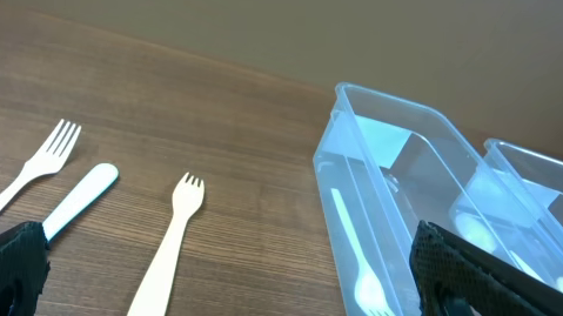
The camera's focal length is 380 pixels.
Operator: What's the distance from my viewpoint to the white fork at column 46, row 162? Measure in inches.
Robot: 13.0
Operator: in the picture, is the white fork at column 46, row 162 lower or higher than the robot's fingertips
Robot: higher
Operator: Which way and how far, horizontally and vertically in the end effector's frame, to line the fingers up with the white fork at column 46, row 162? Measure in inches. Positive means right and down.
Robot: (-6.3, 4.6)
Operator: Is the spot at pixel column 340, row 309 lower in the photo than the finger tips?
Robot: yes
